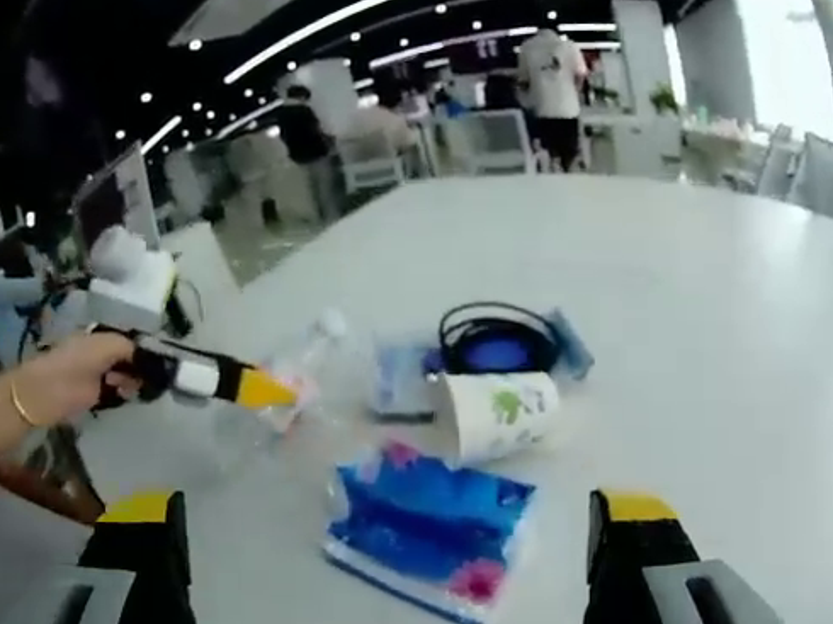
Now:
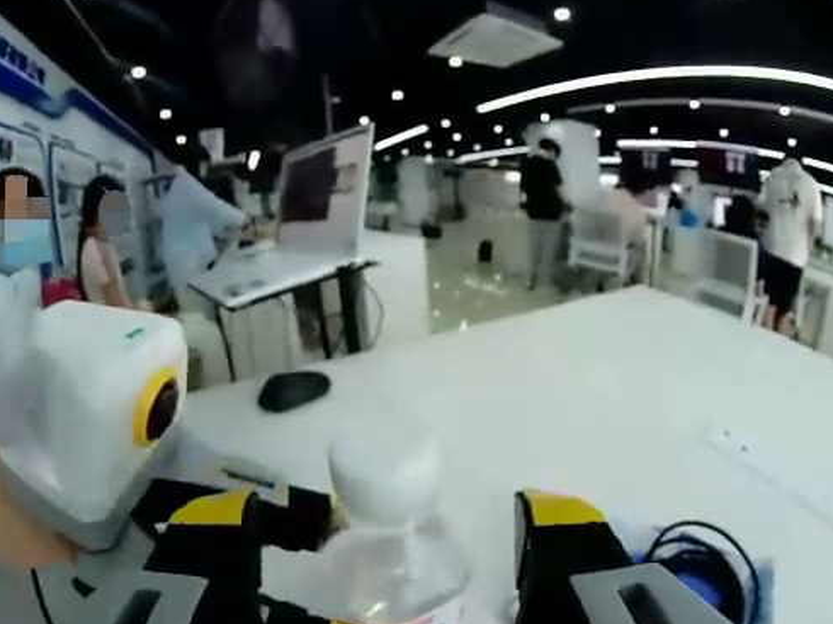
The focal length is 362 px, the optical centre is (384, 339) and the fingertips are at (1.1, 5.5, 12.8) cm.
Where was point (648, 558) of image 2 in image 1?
[444, 349]
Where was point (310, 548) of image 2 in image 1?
[231, 398]
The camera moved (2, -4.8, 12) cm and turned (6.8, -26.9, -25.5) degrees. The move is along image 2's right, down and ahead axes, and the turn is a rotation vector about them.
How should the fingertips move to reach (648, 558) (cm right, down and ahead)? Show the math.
Same point in image 1: (444, 349)
Lens distortion: too large to triangulate
Depth by eye ≈ 16.3 cm
Right of the camera ≈ 18.2 cm
Down from the camera ≈ 15.1 cm
From the fingertips = (right, down, depth) - fingertips = (18.2, 15.1, 16.3) - (1.1, 5.5, 12.8) = (17.1, 9.6, 3.5) cm
Between the fingers? no
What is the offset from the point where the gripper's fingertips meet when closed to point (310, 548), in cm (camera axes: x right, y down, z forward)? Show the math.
Same point in image 1: (231, 398)
Lens distortion: too large to triangulate
Depth by eye ≈ 14.7 cm
Right of the camera ≈ -3.5 cm
Down from the camera ≈ 9.8 cm
From the fingertips = (right, down, depth) - fingertips = (-3.5, 9.8, 14.7) - (1.1, 5.5, 12.8) = (-4.6, 4.3, 1.9) cm
Between the fingers? no
